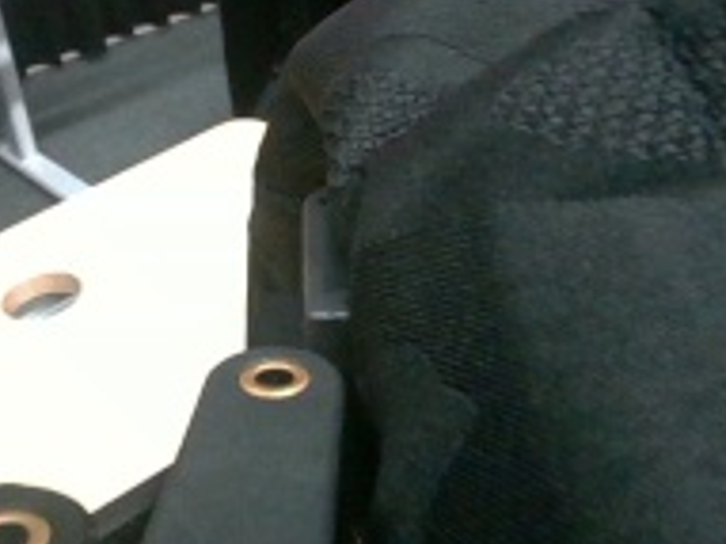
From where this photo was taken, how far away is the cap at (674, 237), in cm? The camera is 7.0 cm from the cap at (674, 237).
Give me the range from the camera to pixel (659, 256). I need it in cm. Estimated at 6.9 cm.
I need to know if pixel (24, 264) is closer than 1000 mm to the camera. yep
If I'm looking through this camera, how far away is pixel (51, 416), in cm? Somewhere near 41.6 cm.
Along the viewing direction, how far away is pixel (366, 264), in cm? Around 8.3 cm.
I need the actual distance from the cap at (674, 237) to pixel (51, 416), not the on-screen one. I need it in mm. My estimate is 400 mm.
